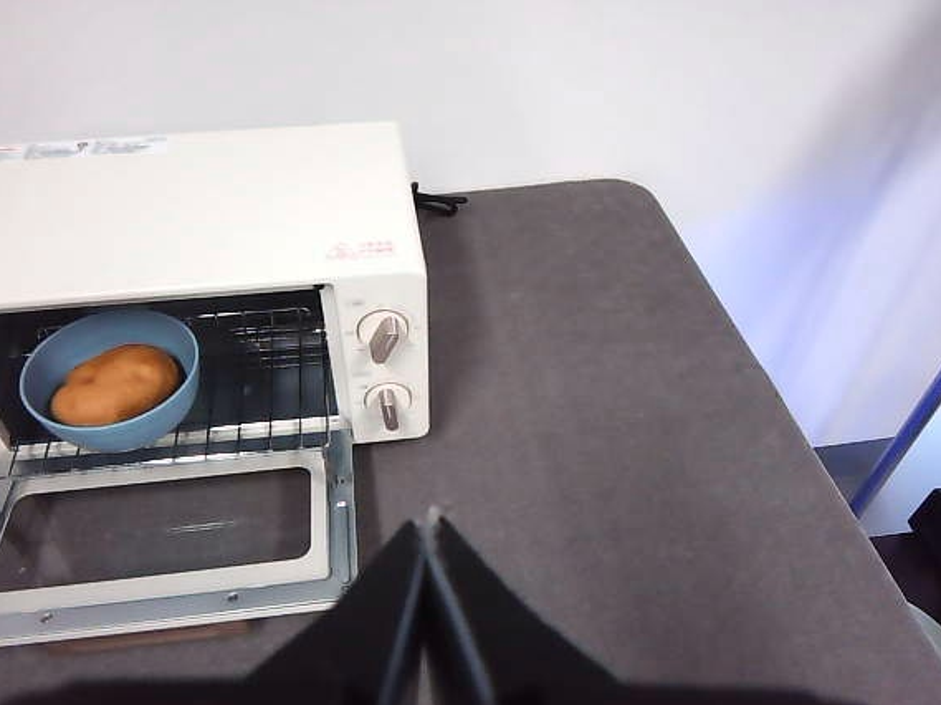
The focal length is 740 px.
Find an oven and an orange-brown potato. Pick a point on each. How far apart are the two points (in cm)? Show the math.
Oven: at (273, 237), depth ~ 52.1 cm
Orange-brown potato: at (123, 383), depth ~ 51.5 cm
Difference across the image ~ 14.4 cm
Depth difference = 52.1 - 51.5 = 0.6 cm
Distance = sqrt(difference across the image**2 + depth difference**2) = sqrt(14.4**2 + 0.6**2) = 14.4 cm
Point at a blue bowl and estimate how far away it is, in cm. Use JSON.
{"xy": [96, 333], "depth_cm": 54.3}
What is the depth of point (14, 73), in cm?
74.2
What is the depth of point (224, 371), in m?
0.65
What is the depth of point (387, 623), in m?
0.09
